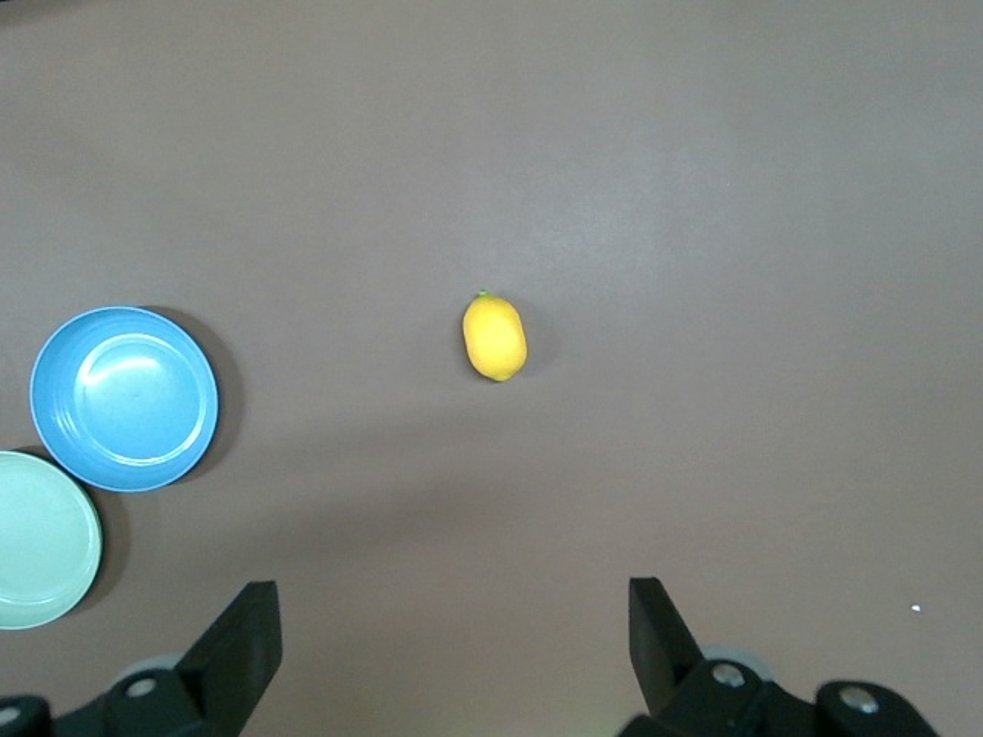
(1) On a crowded shelf, which would be easier to squeeze into a gap, the blue plate @ 125,395 or the lemon?
Solution: the lemon
(2) If a label said the blue plate @ 125,395 is shorter than the lemon, would the label be inaccurate?
Solution: yes
